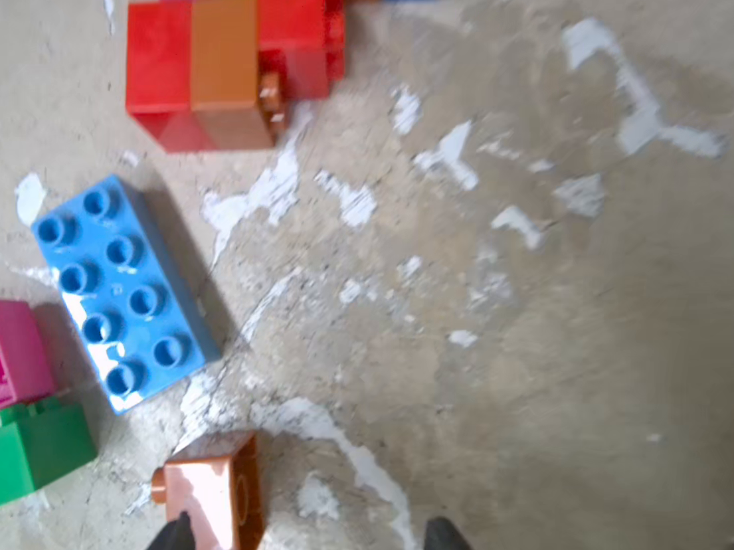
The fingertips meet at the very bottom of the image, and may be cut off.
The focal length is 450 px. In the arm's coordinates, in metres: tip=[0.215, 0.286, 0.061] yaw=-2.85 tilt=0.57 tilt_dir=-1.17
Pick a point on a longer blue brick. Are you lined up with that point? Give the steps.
Longer blue brick: pixel (127, 296)
Going straight down, the gripper lands at: (317, 472)
Error right in the image ≈ -0.059 m
Error up in the image ≈ 0.052 m
Image right, in the arm's axes = (cos(yaw), sin(yaw)) = (cos(-2.85), sin(-2.85)) = (-0.958, -0.287)
Image up, in the arm's axes = (-sin(yaw), cos(yaw)) = (0.287, -0.958)
Move = error right * image right + error up * image up = -0.059 * (-0.958, -0.287) + 0.052 * (0.287, -0.958) = (0.071, -0.033) m
New position = tip + move = (0.215, 0.286) + (0.071, -0.033) = (0.286, 0.253) m
Distance to move = sqrt(0.071^2 + (-0.033)^2) = 0.078 m
Lined up (within 0.02 m)? 0.078 >= 0.02, so no
